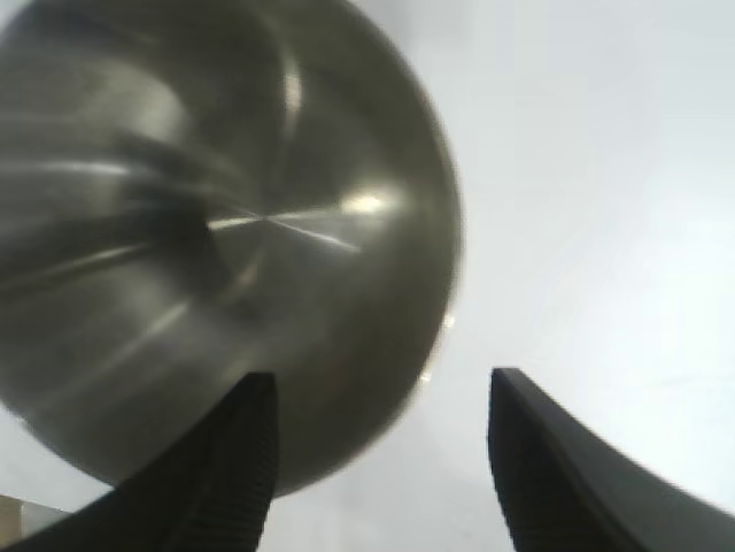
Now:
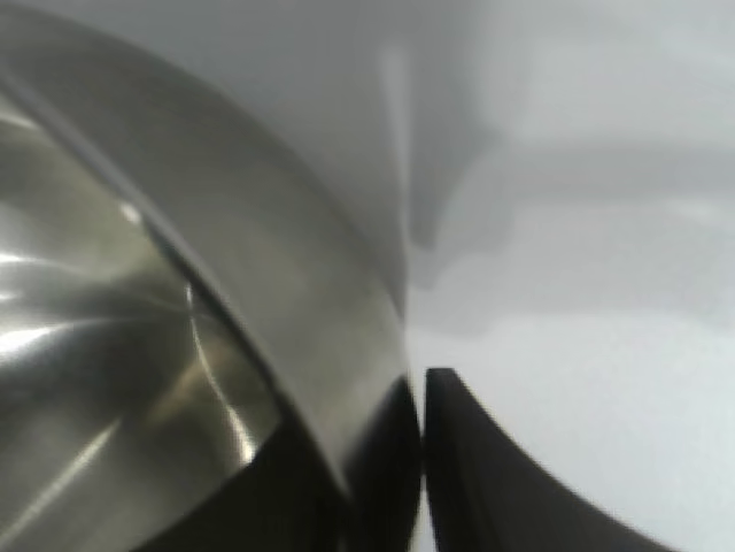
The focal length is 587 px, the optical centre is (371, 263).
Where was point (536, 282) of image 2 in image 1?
[470, 128]
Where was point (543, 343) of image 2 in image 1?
[473, 161]
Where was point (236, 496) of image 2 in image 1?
on the gripper
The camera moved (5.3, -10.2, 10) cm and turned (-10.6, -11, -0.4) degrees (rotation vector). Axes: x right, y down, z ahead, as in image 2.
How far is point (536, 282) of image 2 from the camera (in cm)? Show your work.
Same point in image 1: (470, 128)
Lens distortion: small
Corrected for the turn = (470, 128) rotated by (10.6, 11, 0.4) degrees = (604, -3)
Shift in y = -3 − 282 = -285 px
Pixels from centre = -3 − 263 = -266 px
Depth = (focal length × move down − pixels from centre × move ahead) ÷ shift = (587 × (-10.2) − (-266) × 10) ÷ (-285) = (-5987.4 − (-2660)) ÷ (-285) = -3327.4 ÷ (-285) = 11.7 cm
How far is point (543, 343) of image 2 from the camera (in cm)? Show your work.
Same point in image 1: (473, 161)
Lens distortion: small
Corrected for the turn = (473, 161) rotated by (10.6, 11, 0.4) degrees = (605, 36)
Shift in y = 36 − 343 = -307 px
Pixels from centre = 36 − 263 = -227 px
Depth = (focal length × move down − pixels from centre × move ahead) ÷ shift = (587 × (-10.2) − (-227) × 10) ÷ (-307) = (-5987.4 − (-2270)) ÷ (-307) = -3717.4 ÷ (-307) = 12.1 cm
